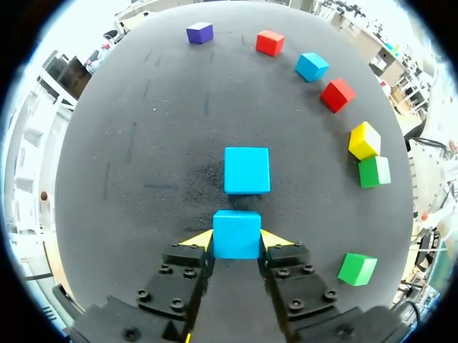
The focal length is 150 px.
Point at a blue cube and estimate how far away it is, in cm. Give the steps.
Pixel: (236, 228)
Opposite edges: (213, 234), (260, 235)
Span in the image = sqrt((260 - 213)^2 + (235 - 234)^2) = 47 px
Real span ≈ 2.9 cm
Distance from the camera = focal length * real span / span in the image = 150 * 2.9 / 47 = 9.3 cm
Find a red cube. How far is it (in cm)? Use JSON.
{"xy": [338, 94], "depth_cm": 12.4}
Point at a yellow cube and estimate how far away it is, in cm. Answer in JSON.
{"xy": [363, 139], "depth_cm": 11.0}
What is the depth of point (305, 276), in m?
0.054
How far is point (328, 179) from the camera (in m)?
0.129
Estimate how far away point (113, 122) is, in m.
0.136
